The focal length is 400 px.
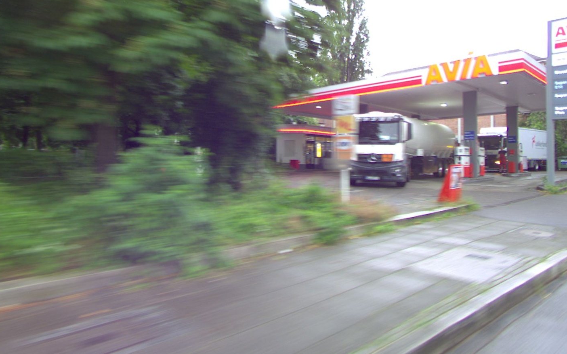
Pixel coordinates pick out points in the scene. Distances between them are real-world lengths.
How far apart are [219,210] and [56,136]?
2742 millimetres

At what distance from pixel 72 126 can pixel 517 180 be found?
22058mm

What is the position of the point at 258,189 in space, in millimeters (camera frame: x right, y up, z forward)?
(-492, -229, 7697)

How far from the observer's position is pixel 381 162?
53.9ft

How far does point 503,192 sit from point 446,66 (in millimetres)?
7138

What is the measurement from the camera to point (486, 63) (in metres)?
18.0

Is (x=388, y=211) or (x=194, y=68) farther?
(x=194, y=68)

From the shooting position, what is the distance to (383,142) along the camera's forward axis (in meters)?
16.2

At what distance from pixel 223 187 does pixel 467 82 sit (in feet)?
53.3

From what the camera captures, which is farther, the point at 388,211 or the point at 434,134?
the point at 434,134

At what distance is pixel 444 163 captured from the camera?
24.5 m

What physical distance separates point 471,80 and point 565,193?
7.46 metres

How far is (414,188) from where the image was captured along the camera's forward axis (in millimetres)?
15911

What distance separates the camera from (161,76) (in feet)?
46.5

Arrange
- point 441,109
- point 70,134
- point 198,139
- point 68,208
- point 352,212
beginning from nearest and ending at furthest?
point 68,208 < point 70,134 < point 352,212 < point 198,139 < point 441,109

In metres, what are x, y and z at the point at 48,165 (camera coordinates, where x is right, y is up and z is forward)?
(-6.03, 0.28, 10.03)

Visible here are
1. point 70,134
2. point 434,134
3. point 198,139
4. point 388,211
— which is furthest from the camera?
point 434,134

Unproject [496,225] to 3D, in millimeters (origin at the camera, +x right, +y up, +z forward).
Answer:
(4131, -882, 8063)

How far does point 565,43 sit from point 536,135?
70.8ft

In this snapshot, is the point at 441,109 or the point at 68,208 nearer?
the point at 68,208

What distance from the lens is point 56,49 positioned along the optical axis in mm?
6028

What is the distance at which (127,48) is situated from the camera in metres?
5.01

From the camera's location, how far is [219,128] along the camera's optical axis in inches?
379
